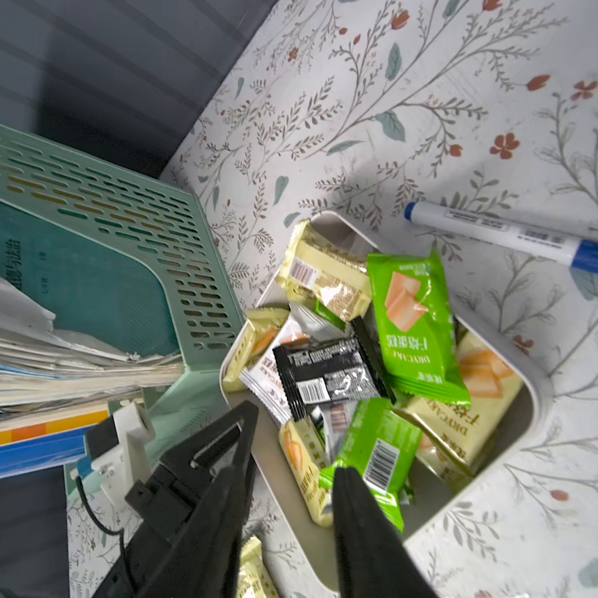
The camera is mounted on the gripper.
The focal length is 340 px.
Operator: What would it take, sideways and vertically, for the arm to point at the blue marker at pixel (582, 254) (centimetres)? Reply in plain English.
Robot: The move is 16.0 centimeters right and 2.3 centimeters up.
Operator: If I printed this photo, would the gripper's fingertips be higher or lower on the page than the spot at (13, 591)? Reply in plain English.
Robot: The gripper's fingertips are higher in the photo.
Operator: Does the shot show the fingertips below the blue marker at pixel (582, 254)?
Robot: Yes.
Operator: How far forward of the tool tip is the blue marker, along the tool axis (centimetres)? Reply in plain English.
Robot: Around 11.3 centimeters to go.
